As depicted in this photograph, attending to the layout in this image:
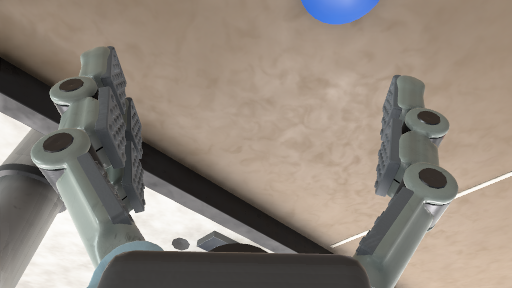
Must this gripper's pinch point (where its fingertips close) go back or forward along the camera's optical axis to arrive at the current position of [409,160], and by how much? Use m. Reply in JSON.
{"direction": "back", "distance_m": 0.046}

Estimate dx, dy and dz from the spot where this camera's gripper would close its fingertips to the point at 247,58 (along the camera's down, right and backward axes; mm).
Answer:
(-81, -11, -240)

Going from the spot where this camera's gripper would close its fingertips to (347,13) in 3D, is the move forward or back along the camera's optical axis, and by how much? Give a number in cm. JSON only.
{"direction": "forward", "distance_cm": 16.9}

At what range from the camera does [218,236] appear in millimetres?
2146

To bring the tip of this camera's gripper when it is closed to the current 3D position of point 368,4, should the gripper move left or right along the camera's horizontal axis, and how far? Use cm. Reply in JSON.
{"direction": "right", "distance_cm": 11.2}

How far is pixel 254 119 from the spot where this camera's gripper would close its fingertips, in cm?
30.7

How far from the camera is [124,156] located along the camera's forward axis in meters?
0.104

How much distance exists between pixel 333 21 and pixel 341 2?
29 mm

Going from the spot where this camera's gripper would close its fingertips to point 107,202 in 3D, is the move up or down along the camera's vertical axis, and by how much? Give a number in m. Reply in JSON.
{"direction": "down", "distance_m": 0.038}

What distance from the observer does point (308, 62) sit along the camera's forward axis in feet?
1.263

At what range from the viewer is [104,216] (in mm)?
70

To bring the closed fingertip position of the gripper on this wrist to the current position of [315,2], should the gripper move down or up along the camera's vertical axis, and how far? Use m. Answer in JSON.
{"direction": "up", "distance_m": 0.116}

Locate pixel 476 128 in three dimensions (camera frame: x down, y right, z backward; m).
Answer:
(-0.023, 0.322, -0.452)

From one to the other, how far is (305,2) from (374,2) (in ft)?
0.228

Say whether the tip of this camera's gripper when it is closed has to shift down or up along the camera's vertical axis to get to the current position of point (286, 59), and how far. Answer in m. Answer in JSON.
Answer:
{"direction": "up", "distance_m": 0.080}

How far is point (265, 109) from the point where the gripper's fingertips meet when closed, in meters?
0.295

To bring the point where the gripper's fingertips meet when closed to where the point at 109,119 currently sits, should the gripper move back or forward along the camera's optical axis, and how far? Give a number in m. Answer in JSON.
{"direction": "back", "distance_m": 0.047}

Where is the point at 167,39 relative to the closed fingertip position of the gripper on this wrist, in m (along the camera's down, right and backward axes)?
(-0.100, -0.106, -0.225)

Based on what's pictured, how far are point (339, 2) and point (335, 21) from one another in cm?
2.8

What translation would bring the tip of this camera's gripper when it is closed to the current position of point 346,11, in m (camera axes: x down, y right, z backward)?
(-0.108, 0.090, -0.166)
